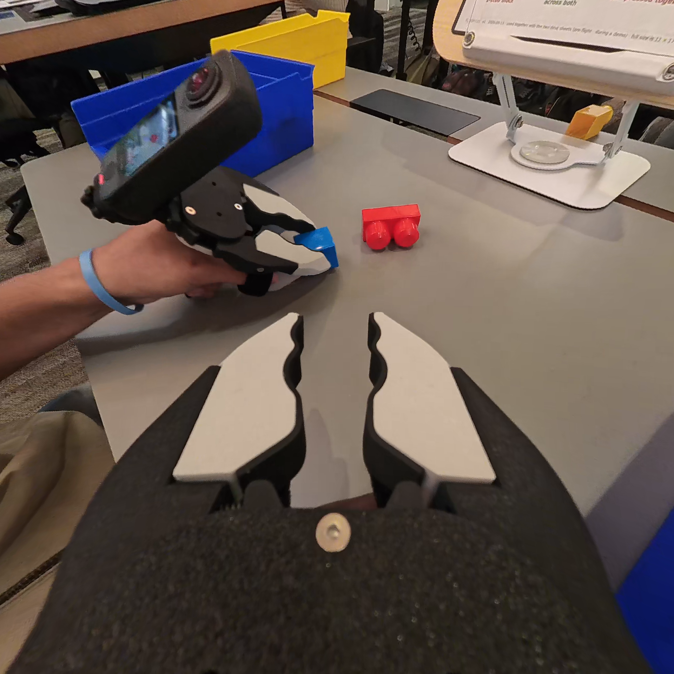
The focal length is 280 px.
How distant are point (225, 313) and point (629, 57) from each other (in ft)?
1.392

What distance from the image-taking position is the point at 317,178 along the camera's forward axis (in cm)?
43.2

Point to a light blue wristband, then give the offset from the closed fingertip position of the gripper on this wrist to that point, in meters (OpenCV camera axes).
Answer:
(97, 286), offset (-0.185, -0.029, 0.076)

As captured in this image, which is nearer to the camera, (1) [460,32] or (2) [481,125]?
(1) [460,32]

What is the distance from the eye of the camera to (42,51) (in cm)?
49.9

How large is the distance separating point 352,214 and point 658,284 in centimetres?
32.6

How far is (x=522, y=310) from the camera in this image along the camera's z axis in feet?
0.879

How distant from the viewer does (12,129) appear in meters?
1.365

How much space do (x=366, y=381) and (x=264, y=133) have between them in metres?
0.402

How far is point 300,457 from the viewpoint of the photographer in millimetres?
75

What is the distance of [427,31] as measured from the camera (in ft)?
7.409

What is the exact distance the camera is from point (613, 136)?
0.436 meters

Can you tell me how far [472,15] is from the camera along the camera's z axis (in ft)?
1.052

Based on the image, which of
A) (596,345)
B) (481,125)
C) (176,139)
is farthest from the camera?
(481,125)

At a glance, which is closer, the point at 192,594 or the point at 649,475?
the point at 192,594

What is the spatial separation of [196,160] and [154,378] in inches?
7.38

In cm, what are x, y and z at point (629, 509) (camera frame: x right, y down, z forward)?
(18.2, 10.7, 17.6)

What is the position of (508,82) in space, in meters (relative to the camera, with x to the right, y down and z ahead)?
(0.223, -0.331, 0.368)

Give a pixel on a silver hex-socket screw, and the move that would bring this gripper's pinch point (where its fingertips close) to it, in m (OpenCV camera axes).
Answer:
(332,535), offset (0.000, 0.046, -0.091)
